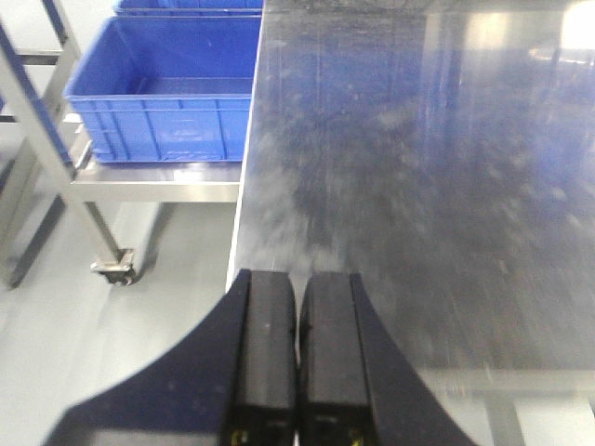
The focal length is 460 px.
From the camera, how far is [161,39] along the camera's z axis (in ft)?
3.77

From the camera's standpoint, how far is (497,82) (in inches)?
17.14

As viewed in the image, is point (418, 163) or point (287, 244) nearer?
point (287, 244)

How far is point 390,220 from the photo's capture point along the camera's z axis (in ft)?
1.04

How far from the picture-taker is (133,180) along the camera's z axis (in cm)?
91.1

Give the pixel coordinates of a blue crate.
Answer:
[168,93]

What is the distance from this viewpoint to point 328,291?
4.17 inches

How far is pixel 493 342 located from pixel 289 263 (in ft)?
0.41

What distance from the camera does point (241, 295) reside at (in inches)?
4.14

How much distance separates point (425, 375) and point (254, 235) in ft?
0.44

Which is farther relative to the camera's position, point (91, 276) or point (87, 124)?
point (91, 276)

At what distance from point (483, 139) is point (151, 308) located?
3.220 feet

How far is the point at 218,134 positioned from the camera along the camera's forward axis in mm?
907

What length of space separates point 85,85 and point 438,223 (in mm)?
840

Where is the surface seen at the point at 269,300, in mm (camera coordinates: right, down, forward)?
(-4, 22, 104)

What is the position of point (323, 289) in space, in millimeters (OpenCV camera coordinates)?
(8, 20, 107)

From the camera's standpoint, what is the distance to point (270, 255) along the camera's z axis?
0.30m

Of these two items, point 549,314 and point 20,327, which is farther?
point 20,327
